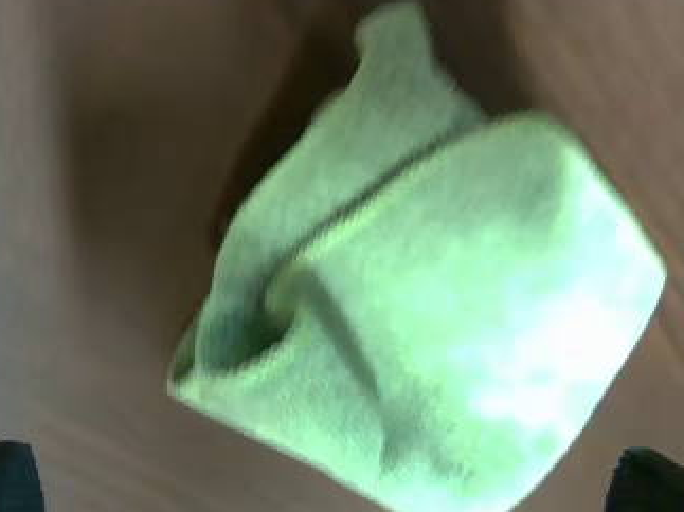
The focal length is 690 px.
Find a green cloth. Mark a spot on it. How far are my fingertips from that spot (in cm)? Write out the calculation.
Where the fingertips would meet: at (310, 479), depth ≈ 9.5 cm
Green cloth: at (411, 337), depth ≈ 21.3 cm
Ahead = object depth - fingertip depth = 21.3 - 9.5 = 11.8 cm
Right of the fingertips ≈ 3.0 cm
Down from the fingertips ≈ -0.2 cm
Straight-line distance = √(ahead² + right² + down²) = √(11.8² + 3.0² + (-0.2)²) = 12.2 cm
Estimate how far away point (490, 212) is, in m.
0.191
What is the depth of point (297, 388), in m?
0.180
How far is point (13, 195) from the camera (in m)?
0.183
